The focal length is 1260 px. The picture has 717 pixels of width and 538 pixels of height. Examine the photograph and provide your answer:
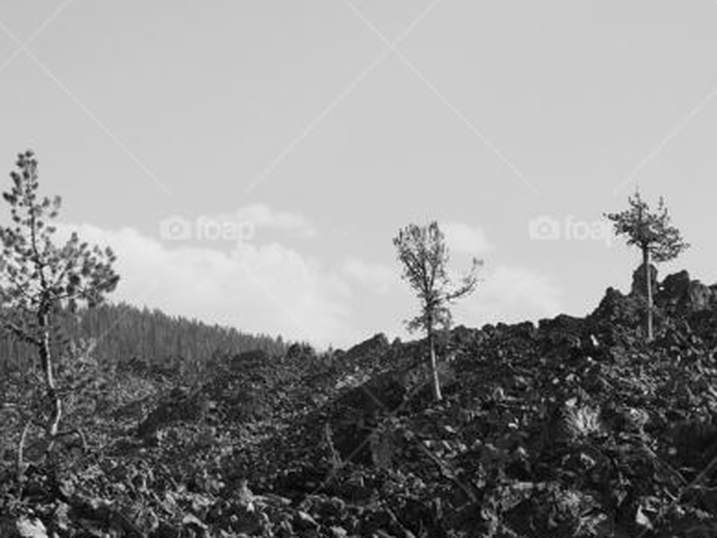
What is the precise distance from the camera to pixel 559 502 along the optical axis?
25455mm

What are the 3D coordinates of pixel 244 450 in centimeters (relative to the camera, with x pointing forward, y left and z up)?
(3768, 343, -547)

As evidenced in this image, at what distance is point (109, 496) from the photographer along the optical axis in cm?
2659

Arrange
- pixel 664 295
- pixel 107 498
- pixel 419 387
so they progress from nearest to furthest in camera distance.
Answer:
1. pixel 107 498
2. pixel 419 387
3. pixel 664 295

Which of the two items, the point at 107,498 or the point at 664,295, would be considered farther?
the point at 664,295

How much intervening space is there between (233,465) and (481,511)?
11.3m

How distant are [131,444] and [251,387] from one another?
9.22m

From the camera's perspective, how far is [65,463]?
121ft

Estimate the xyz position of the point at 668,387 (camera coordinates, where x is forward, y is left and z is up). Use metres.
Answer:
(33.64, -7.78, -3.09)

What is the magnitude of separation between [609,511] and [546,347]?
1764 centimetres

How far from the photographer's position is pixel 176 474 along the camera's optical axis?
102ft

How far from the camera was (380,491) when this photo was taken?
28.7 metres

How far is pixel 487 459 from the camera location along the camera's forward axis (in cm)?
2996

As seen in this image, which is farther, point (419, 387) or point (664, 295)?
point (664, 295)

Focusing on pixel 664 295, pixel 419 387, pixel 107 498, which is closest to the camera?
pixel 107 498

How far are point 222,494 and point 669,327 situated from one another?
57.9 feet

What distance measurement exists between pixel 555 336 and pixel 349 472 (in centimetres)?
1572

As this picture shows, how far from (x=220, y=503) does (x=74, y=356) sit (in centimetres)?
1190

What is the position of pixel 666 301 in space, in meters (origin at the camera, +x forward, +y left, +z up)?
(48.95, -11.20, -1.28)

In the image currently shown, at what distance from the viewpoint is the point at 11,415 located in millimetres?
60334

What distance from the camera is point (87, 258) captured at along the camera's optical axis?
36.6m

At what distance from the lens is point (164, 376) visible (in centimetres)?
7117

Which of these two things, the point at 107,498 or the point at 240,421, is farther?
the point at 240,421
